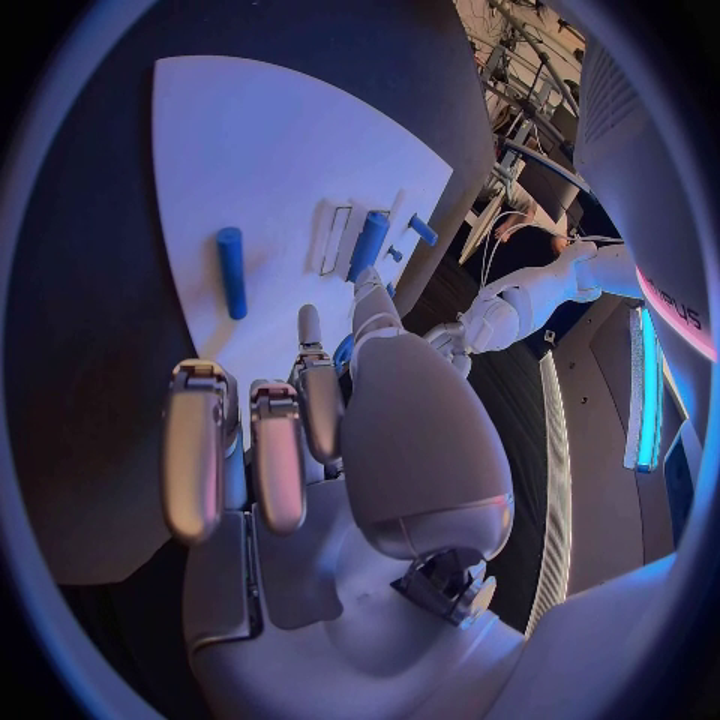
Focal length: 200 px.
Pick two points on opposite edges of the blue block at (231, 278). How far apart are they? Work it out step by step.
True size ~ 4.7 cm
Edge pixels: (228, 228), (234, 318)
Size in pixels = sqrt((234 - 228)**2 + (318 - 228)**2) = 90 px
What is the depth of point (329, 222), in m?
0.14
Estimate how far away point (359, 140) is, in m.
0.12
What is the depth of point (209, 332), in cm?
12.2
